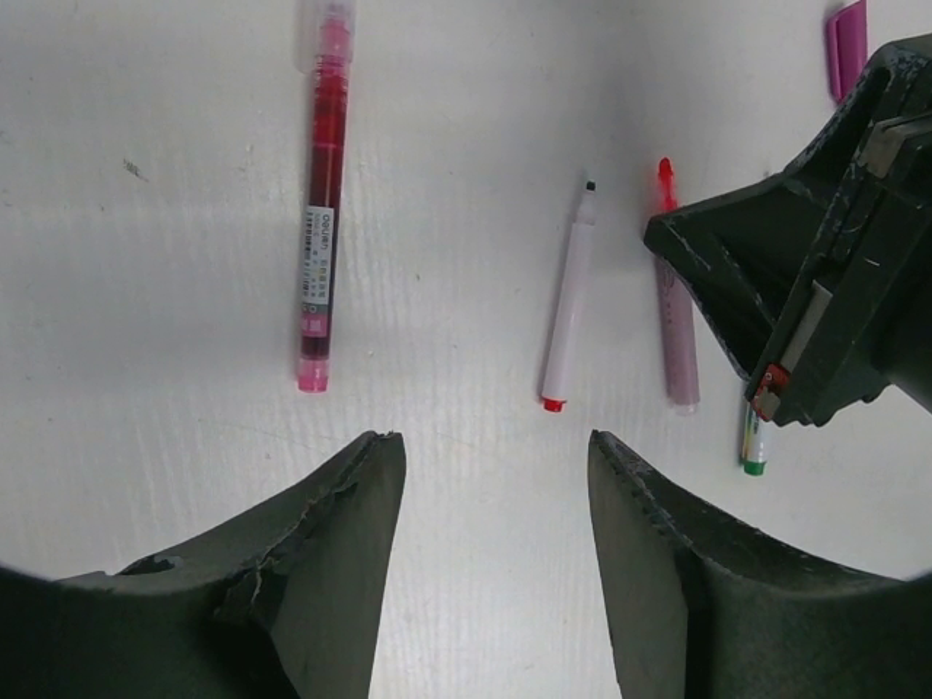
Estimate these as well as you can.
1. Measured horizontally, which side edge of the photo is a longer distance from the magenta cap @ (846,41): right or left?
left
2. If I tell you to grab whichever is farther left in the image, which do you take, the magenta cap @ (846,41) or the dark red pen @ (322,219)?
the dark red pen
3. Were the two exactly the same model, which would appear tinier in this gripper's view, the dark red pen @ (322,219) or the green-ended pen @ (753,446)?
the green-ended pen
4. Which word wrongly describes where the green-ended pen @ (753,446) is relative to the dark red pen @ (322,219), right or left?
left
5. By the rule that equal-sized things look smaller with distance, which of two equal-sized objects at these positions would seem largest, the green-ended pen @ (753,446) or the dark red pen @ (322,219)?
the dark red pen
